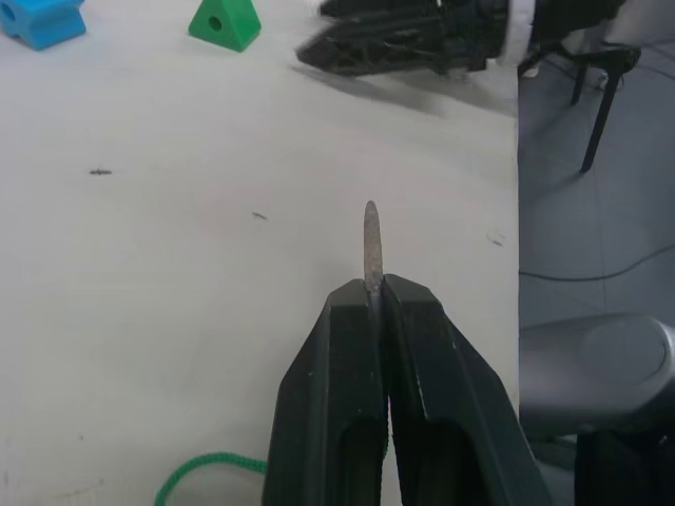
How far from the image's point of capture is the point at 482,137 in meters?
0.218

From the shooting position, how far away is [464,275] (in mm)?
158

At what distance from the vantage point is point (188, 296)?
0.131m

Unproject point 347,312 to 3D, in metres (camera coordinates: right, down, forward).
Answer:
(0.001, 0.011, 0.077)

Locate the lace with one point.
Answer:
(217, 456)

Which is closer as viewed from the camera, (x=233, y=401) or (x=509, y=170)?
(x=233, y=401)

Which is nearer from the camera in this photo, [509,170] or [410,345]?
[410,345]

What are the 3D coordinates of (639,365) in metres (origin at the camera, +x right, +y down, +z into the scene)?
(0.212, 0.082, 0.291)

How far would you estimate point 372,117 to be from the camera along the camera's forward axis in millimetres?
211

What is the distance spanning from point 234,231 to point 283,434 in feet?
0.329

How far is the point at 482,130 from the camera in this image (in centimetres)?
22.2

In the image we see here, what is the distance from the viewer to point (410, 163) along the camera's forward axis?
0.194 m

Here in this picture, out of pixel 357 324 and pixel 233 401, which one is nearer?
pixel 357 324

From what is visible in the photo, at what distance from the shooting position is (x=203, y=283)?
135 millimetres

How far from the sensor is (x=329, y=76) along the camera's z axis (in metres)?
0.229

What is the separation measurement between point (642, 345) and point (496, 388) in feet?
1.005

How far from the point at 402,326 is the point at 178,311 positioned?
8.2cm

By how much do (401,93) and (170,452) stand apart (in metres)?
0.204
